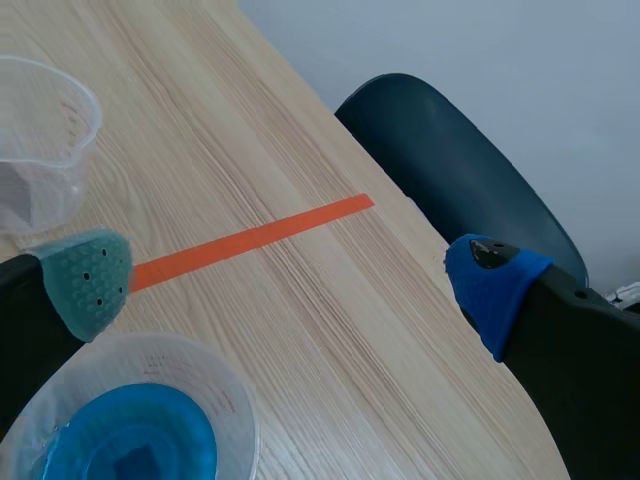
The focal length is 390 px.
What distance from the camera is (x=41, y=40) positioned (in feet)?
1.259

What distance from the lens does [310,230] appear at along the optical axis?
391 mm

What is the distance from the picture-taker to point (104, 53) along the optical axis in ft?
1.355

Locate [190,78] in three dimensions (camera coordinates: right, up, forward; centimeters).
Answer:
(-15.9, 18.6, 45.3)

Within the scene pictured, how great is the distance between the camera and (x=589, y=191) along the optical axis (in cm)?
120.5

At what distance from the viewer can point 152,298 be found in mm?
281

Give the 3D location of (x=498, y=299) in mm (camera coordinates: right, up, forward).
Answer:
(41, -15, 94)

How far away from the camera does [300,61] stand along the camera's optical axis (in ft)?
3.541

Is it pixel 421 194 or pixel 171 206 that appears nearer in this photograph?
pixel 171 206

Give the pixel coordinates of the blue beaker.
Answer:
[131,430]

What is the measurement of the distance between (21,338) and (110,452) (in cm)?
16.8

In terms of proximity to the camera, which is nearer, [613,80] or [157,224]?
[157,224]

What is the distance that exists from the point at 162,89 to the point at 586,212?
132.6cm

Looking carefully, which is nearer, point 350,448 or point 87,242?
point 87,242

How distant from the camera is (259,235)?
0.359 meters

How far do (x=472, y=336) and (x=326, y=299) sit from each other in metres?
0.167

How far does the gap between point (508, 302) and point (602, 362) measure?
0.079ft

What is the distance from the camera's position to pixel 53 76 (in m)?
0.253
